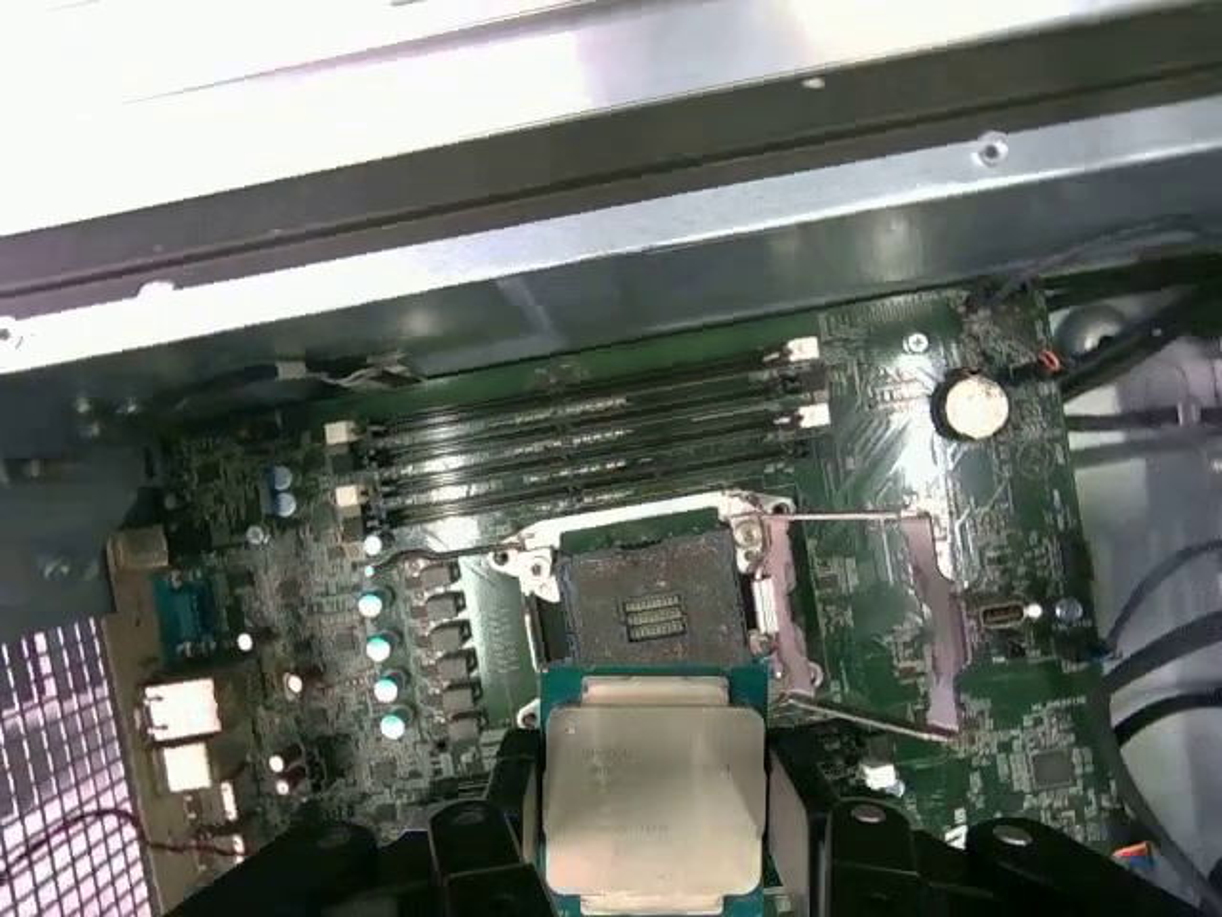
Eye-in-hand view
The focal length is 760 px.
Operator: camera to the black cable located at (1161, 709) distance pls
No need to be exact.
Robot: Roughly 25 centimetres.
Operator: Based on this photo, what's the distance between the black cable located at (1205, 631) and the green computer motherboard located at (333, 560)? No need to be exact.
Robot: About 26 centimetres.
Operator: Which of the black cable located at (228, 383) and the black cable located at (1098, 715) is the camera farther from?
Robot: The black cable located at (1098, 715) sits farther back.
